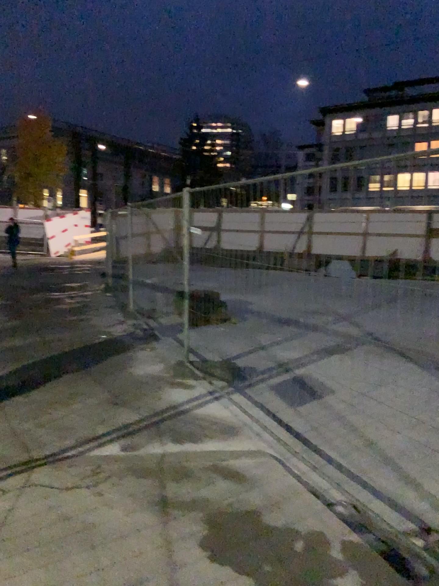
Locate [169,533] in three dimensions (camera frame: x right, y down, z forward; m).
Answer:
(-0.25, 1.23, 2.43)

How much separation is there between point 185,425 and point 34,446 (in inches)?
44.4

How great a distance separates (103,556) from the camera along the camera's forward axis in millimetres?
2236

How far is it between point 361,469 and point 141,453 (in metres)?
1.48

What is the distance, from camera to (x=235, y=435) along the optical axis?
370 centimetres

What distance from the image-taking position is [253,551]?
2293 millimetres

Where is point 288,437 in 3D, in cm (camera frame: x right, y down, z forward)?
(52, 114, 367)

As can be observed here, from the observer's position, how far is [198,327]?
15.6ft

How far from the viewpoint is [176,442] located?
3.57 meters

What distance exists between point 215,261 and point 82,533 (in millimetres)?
2568

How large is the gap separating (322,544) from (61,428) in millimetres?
2252

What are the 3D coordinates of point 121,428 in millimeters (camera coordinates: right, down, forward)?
(-766, 1112, 3824)

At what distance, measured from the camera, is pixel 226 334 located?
4.16 m

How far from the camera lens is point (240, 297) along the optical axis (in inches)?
154

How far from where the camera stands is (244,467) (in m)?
3.19

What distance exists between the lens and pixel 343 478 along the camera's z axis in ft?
10.0

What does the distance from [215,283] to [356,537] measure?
243 centimetres
